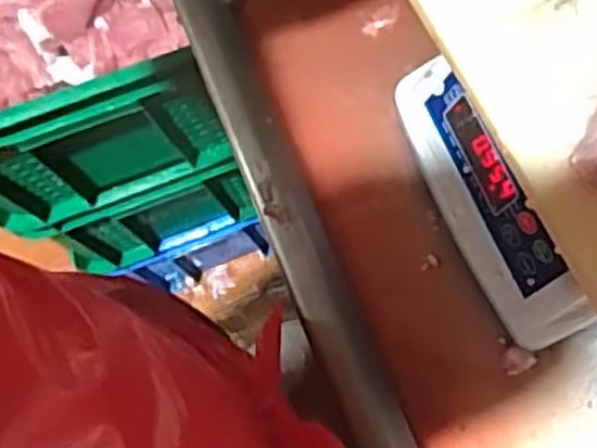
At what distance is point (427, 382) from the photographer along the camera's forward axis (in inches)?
23.84

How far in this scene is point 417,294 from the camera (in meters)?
0.624

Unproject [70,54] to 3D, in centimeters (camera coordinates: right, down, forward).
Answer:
(-23.8, -18.2, 91.2)

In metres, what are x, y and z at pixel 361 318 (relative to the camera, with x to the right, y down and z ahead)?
(0.052, 0.074, 0.639)

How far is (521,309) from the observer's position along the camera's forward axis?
0.549m

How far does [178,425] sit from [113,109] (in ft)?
1.857

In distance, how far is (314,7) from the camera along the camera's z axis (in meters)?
0.699

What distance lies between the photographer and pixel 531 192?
45.7 cm

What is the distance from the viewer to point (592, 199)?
17.24 inches

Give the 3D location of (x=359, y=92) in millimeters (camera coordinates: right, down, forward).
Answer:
(52, -109, 664)

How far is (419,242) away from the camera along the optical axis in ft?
2.059

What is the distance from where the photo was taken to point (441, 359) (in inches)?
23.95

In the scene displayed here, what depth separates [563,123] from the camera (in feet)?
1.480
